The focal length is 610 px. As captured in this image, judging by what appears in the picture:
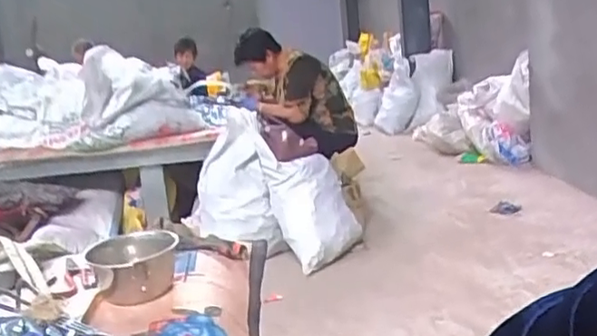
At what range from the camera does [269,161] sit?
242.2cm

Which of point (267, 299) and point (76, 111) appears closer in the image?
point (267, 299)

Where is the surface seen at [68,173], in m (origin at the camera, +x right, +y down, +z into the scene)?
(-0.908, 0.023, 2.415)

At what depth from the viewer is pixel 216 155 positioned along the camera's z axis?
2.578 meters

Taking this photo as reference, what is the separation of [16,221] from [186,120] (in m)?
0.863

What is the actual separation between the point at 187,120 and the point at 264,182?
2.164 ft

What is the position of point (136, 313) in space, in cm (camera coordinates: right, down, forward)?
(-19.6, 17.6, 74.0)

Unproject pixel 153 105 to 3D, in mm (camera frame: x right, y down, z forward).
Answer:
(-630, -271, 2663)

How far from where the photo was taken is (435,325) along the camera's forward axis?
1677 millimetres

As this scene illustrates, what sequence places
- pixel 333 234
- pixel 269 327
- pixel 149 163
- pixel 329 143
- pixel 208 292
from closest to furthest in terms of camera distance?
pixel 208 292, pixel 269 327, pixel 333 234, pixel 149 163, pixel 329 143

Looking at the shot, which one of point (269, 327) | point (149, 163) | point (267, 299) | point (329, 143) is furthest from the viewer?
point (329, 143)

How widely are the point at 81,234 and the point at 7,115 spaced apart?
67.0 cm

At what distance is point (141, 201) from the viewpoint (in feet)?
7.790

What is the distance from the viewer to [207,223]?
2.525 m

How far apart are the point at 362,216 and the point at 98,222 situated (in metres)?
1.095

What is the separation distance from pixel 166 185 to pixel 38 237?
1.726 feet

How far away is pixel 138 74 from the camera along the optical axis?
2621mm

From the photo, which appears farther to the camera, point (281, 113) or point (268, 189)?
point (281, 113)

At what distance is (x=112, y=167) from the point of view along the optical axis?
8.162 feet

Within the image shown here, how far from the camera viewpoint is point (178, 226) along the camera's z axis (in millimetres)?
2483

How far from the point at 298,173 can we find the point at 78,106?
0.896 metres

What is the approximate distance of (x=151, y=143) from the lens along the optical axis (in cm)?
263.8
